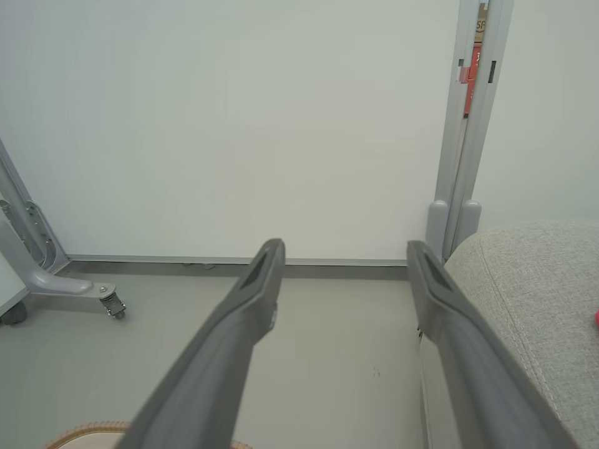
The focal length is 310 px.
camera-to-point (398,78) distance = 51 cm
point (15,335) camera distance = 75 cm
point (87,101) depth value = 64 cm
distance from point (148,270) to point (87,101) = 46 cm
line length point (8,136) to point (15,335) = 45 cm
how much farther point (468,214) is than point (392,395) = 10 cm
Distance (point (468,214), point (398,78)) = 31 cm
viewer distance to point (8,136) = 71 cm
